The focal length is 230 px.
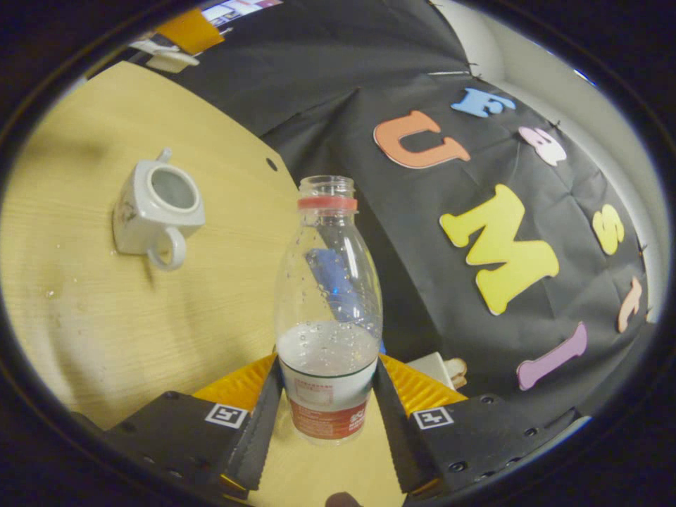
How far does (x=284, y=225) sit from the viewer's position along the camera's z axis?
0.463 m

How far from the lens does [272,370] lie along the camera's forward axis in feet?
0.350

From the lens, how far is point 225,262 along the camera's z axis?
0.243 m

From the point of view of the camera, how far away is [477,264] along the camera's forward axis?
21.77 inches

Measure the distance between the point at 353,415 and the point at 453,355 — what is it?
0.526 m

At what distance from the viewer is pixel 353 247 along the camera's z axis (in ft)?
0.350

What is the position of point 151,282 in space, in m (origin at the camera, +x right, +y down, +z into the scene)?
(-0.149, 0.022, 0.139)

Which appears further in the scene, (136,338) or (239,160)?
(239,160)

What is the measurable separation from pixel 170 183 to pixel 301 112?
2.697 feet

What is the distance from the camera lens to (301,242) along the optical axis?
105 mm

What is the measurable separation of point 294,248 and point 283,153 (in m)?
0.879

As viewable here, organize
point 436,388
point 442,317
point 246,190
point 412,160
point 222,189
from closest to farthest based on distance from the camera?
point 436,388 → point 222,189 → point 246,190 → point 442,317 → point 412,160

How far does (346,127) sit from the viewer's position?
760 millimetres

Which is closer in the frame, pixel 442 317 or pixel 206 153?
pixel 206 153

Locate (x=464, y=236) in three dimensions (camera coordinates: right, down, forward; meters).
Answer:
(0.359, -0.062, 0.590)

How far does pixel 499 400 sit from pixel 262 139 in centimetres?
101.9

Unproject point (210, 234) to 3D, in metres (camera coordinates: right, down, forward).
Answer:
(-0.148, -0.028, 0.242)

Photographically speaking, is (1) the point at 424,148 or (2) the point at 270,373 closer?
(2) the point at 270,373

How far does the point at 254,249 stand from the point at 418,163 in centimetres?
63.9

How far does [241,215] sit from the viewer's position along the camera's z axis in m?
0.332

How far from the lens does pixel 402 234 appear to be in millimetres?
644

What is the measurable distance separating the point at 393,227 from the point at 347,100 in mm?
635

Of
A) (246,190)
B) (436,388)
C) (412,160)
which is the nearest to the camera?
(436,388)
